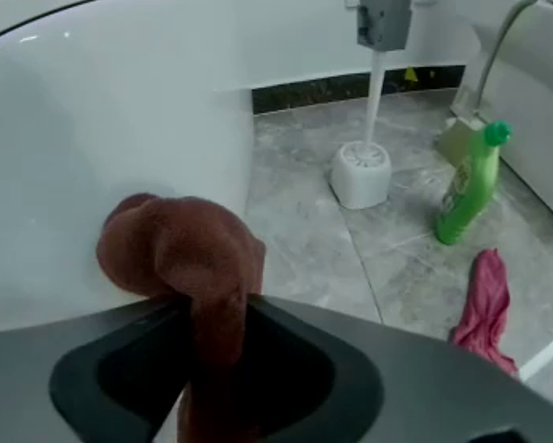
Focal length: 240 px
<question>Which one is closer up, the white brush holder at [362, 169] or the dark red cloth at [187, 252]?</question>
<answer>The dark red cloth.</answer>
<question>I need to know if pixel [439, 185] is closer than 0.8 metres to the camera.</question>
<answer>Yes.</answer>
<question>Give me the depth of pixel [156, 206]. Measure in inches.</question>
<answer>3.6 inches.</answer>
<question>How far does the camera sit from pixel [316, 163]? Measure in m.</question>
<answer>0.592 metres.</answer>
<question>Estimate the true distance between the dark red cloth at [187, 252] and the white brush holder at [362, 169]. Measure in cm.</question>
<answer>41.2 centimetres.</answer>
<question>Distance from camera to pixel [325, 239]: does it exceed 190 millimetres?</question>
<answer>Yes.</answer>
